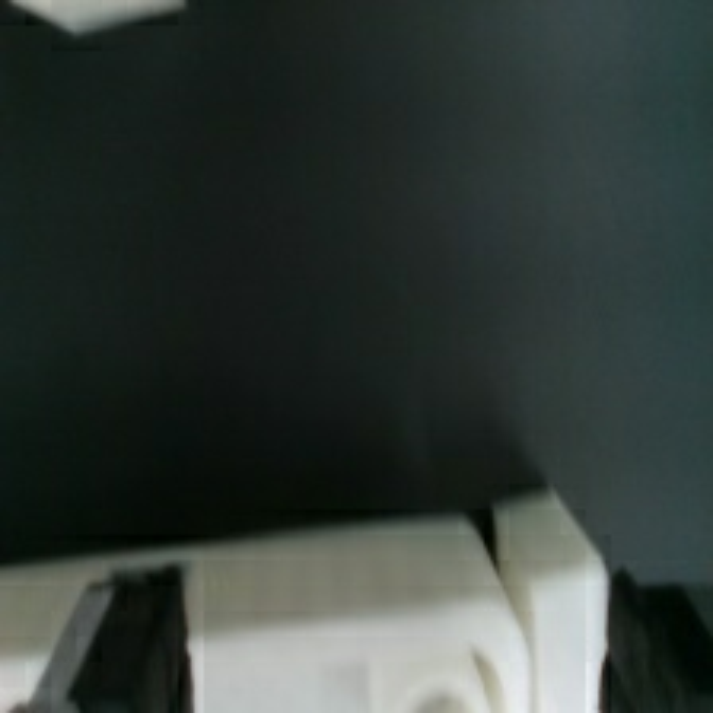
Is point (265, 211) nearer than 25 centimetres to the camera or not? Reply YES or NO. YES
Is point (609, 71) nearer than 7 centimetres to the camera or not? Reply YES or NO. NO
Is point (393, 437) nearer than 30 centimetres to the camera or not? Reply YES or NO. YES
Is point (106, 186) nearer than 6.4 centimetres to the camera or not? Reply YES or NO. NO
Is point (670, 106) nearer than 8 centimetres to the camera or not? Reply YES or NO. NO
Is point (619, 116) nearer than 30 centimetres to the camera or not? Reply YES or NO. YES
